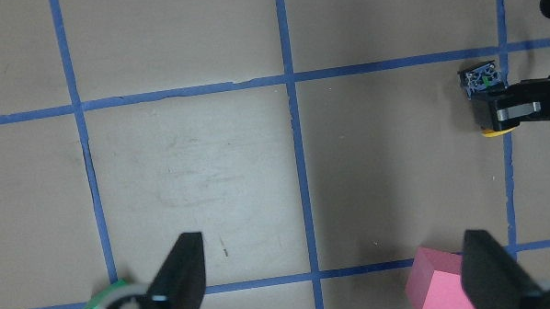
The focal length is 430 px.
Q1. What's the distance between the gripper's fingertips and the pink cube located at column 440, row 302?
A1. ~36.0 cm.

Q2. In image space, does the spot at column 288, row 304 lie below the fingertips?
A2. Yes.

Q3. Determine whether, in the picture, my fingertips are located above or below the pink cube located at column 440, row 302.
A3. Above.

